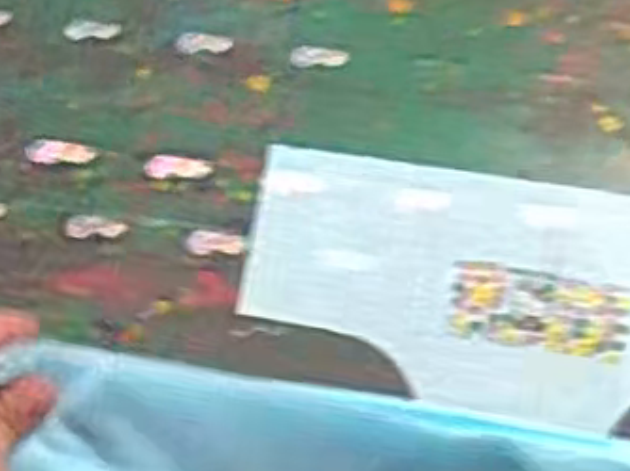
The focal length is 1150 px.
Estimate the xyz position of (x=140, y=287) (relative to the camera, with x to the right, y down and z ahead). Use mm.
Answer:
(-103, 30, 677)

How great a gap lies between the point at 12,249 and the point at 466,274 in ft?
0.887

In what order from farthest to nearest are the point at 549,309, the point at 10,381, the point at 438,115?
1. the point at 438,115
2. the point at 549,309
3. the point at 10,381

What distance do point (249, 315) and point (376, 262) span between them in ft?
0.268

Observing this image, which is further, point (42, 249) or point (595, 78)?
point (595, 78)

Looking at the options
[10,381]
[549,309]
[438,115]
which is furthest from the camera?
[438,115]

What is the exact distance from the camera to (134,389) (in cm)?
47.5

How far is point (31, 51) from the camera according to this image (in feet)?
2.528

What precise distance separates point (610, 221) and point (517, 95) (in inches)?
4.22

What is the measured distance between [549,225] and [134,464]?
13.01 inches

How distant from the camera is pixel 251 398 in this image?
483mm

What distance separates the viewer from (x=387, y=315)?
0.668 meters

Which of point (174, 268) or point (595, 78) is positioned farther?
point (595, 78)

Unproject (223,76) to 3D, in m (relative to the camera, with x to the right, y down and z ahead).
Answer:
(-0.061, -0.104, 0.766)

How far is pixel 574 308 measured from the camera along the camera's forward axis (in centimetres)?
67.9

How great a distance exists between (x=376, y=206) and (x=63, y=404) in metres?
0.292

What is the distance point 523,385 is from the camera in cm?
65.8

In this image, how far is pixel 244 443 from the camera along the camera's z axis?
1.582 feet

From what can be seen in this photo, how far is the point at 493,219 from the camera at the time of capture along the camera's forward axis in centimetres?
70.6

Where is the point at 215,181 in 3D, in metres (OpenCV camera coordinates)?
(-0.062, -0.033, 0.720)

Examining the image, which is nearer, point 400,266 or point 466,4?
point 400,266

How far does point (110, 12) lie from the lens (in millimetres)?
795

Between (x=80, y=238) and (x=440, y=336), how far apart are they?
8.76 inches
